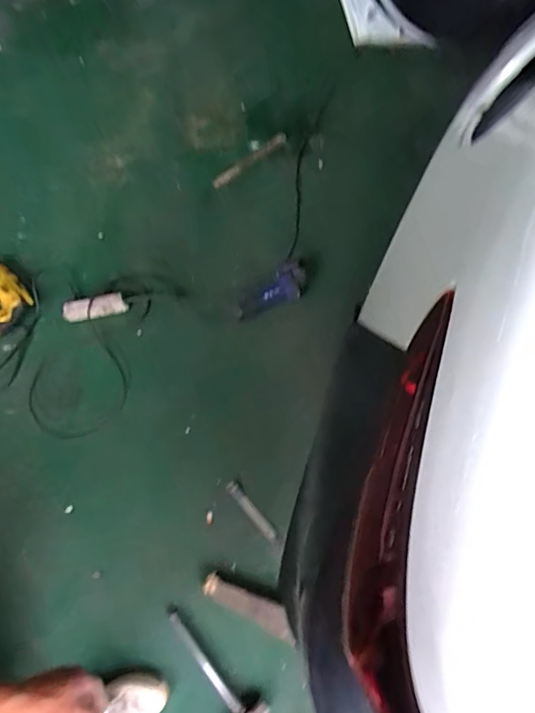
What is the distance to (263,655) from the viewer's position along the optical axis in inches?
43.24

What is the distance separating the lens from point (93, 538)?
4.248 ft

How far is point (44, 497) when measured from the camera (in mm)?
1375

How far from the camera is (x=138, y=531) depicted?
4.236ft

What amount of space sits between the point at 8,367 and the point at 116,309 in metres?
0.382

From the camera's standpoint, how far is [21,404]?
1.521m

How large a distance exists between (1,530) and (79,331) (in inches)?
24.90

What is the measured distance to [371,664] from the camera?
36.5 centimetres

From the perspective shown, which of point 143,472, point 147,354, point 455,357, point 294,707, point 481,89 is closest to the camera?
point 455,357

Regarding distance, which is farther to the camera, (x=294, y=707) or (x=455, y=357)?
(x=294, y=707)

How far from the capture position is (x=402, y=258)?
0.709 metres

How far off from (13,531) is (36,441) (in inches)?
10.20

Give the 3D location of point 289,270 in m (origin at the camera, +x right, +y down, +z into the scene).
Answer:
(0.077, -0.271, 1.574)

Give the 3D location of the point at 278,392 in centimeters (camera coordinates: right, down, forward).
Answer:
(3.1, 9.8, 123.7)

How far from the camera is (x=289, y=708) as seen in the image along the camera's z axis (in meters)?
1.065

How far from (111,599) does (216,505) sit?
0.348 meters

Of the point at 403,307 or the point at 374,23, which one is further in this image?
the point at 374,23

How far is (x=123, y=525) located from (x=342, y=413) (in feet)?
2.227

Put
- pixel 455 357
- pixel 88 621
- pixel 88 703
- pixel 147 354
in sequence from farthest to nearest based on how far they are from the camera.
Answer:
pixel 147 354, pixel 88 621, pixel 88 703, pixel 455 357

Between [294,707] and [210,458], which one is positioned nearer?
[294,707]

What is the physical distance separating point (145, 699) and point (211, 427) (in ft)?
2.201

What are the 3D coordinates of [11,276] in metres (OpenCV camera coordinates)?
(-0.861, -0.260, 1.729)

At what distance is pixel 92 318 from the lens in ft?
5.336
